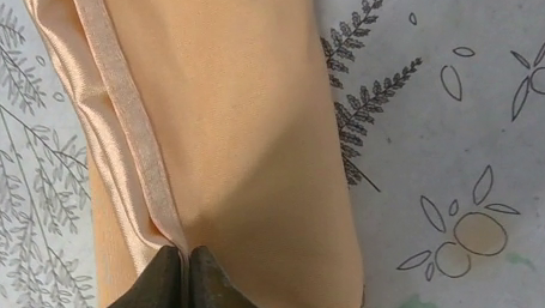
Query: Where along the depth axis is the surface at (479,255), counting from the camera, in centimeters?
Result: Somewhere near 14.8 cm.
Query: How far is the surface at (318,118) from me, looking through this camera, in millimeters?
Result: Around 143 mm.
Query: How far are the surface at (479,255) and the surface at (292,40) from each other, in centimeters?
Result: Best guess: 7.7 cm.
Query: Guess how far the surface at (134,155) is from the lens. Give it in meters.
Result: The surface at (134,155) sits about 0.144 m away.
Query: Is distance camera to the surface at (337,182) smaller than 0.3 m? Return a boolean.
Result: True
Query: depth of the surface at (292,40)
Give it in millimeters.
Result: 143 mm.
